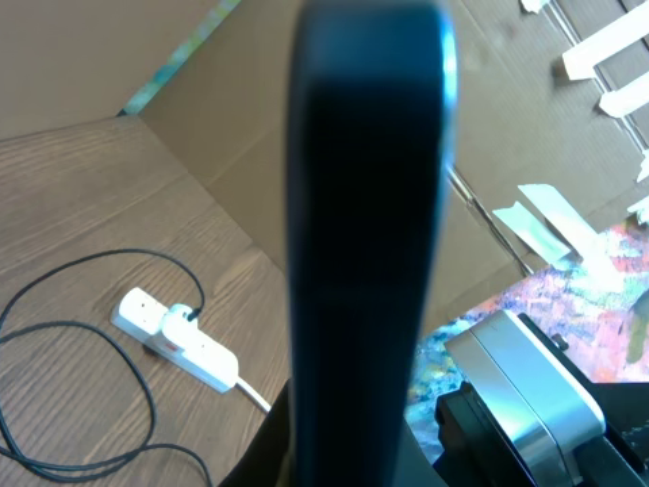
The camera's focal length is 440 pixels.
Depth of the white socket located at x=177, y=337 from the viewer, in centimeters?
The camera is 58.6 centimeters from the white socket located at x=177, y=337.

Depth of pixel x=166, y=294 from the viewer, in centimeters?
The camera is 69.0 centimeters from pixel x=166, y=294.

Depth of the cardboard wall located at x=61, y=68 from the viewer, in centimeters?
The camera is 58.2 centimeters from the cardboard wall located at x=61, y=68.

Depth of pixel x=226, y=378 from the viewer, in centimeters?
The camera is 65.0 centimeters from pixel x=226, y=378.

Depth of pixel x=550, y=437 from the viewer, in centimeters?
The camera is 10.9 centimeters from pixel x=550, y=437.

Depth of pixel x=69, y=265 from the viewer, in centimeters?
The camera is 57.9 centimeters from pixel x=69, y=265.

